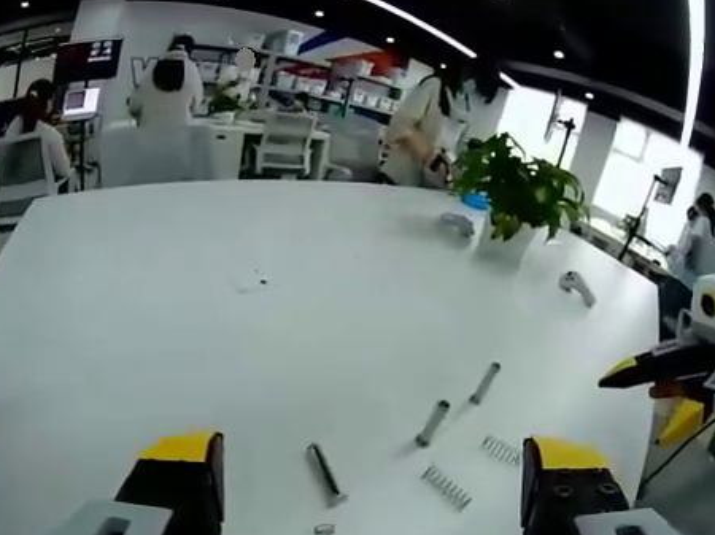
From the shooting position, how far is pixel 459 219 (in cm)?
99.9

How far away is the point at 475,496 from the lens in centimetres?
24.2

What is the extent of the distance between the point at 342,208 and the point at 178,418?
2.522 ft

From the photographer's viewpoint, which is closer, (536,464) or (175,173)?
(536,464)

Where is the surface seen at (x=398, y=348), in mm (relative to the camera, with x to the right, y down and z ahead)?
(53, 106, 429)

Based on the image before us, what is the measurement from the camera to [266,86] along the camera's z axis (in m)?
4.799

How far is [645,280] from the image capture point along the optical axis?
4.280 ft

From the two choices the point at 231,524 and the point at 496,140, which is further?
the point at 496,140

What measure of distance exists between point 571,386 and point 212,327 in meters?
0.519

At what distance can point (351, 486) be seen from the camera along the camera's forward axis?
24.0 cm

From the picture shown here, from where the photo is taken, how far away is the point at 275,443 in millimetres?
264

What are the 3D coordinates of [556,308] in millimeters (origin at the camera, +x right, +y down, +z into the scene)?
(454, 90, 665)

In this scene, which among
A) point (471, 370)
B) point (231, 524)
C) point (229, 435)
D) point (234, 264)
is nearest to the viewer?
point (231, 524)

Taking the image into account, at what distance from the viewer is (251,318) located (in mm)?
420

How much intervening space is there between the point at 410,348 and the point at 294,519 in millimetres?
276

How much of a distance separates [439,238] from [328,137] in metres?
2.041

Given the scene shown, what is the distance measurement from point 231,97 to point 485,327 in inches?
136.89

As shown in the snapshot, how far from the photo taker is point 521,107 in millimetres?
5039

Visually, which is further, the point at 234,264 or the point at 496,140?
the point at 496,140

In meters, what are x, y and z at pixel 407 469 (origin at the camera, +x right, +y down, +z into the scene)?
(0.044, 0.184, 0.265)

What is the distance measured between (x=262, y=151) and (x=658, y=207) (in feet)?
11.669

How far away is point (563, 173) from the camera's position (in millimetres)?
696

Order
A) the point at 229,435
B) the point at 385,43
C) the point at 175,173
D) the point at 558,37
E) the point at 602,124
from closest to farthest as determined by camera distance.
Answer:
the point at 229,435 → the point at 175,173 → the point at 558,37 → the point at 602,124 → the point at 385,43
